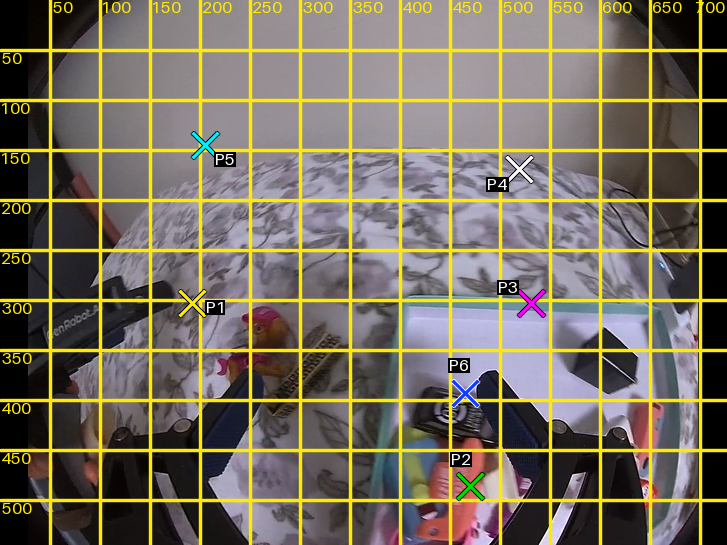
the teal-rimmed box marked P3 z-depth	17.2 cm
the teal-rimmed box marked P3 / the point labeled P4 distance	26.9 cm
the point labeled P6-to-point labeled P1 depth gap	9.7 cm
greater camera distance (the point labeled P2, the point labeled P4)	the point labeled P4
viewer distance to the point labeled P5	45.2 cm
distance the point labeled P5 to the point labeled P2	73.5 cm
